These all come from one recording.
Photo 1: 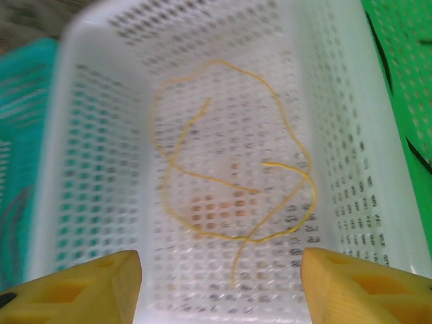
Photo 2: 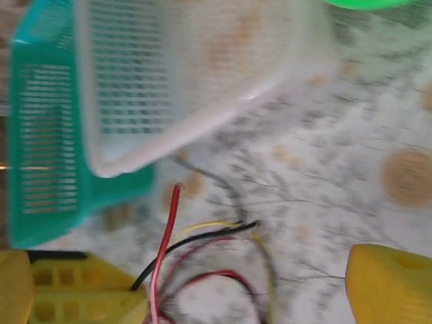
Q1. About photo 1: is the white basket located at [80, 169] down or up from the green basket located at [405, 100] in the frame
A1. Down

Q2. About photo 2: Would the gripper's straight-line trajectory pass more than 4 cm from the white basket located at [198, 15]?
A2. No

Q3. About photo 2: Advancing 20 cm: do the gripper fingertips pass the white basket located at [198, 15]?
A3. No

